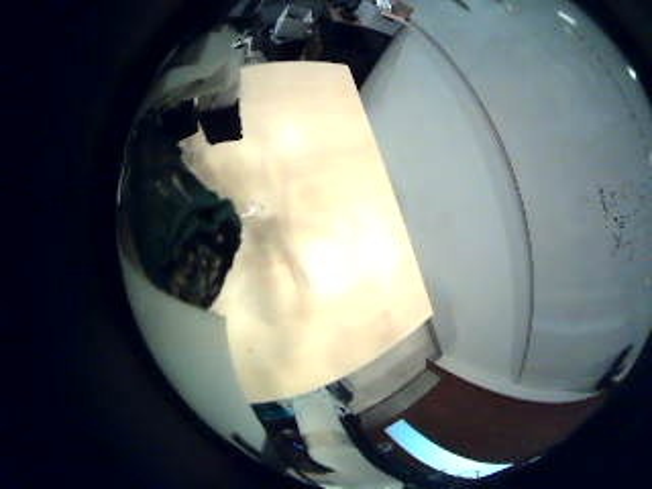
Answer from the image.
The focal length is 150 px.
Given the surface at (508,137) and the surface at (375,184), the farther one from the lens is the surface at (508,137).
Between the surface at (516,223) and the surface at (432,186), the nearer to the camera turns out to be the surface at (516,223).
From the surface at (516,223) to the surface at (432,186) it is 45 centimeters.
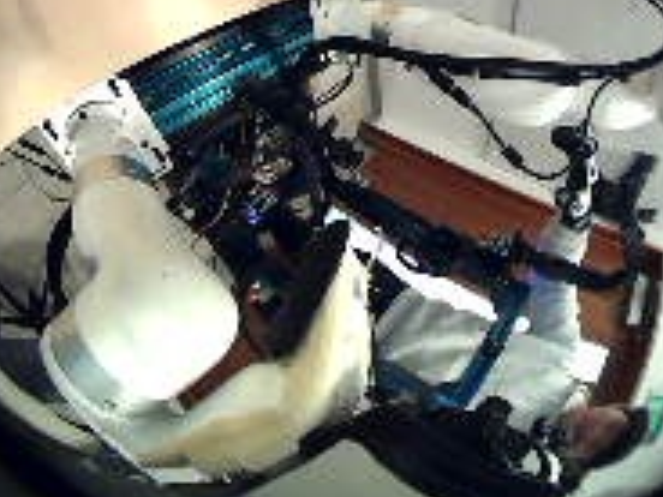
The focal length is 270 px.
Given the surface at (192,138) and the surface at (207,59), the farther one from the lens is the surface at (192,138).
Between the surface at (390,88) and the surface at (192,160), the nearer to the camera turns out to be the surface at (192,160).
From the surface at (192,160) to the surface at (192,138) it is 5 centimeters.
